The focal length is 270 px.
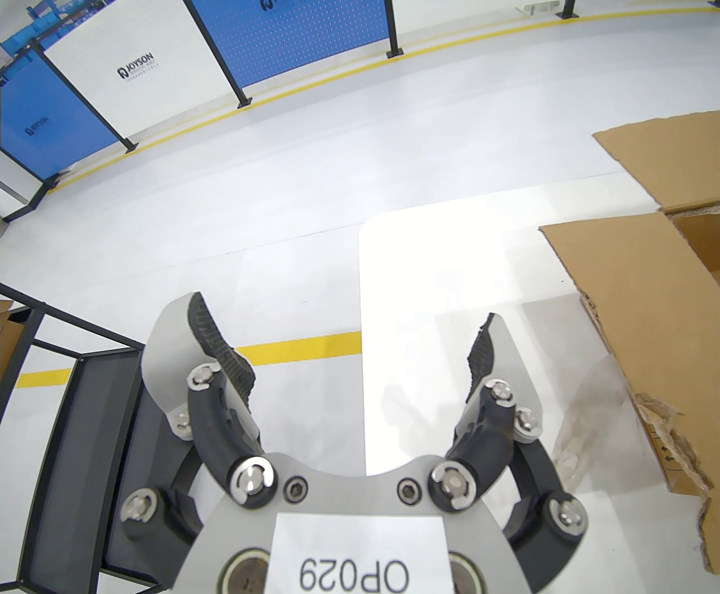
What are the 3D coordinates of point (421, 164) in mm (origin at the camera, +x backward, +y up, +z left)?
(-1461, 762, -399)

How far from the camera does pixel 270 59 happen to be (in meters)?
2.158

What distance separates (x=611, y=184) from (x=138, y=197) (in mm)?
2780

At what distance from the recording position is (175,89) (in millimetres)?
2281

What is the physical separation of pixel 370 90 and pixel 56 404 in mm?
2747

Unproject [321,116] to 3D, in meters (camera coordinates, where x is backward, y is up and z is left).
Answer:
(-1.943, 1.376, 0.203)

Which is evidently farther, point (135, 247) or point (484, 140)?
point (135, 247)

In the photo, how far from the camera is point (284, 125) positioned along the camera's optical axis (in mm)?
2014

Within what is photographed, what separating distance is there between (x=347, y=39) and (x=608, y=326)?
9.466ft

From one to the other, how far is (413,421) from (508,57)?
2582mm

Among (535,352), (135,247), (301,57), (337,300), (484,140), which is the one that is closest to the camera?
(535,352)

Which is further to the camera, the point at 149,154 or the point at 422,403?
the point at 149,154

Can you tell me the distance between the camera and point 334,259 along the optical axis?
1.311 meters

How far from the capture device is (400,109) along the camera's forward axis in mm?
1747

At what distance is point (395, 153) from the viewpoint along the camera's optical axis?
61.16 inches

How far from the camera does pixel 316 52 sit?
7.019 ft

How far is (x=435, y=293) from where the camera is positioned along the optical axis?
402 millimetres
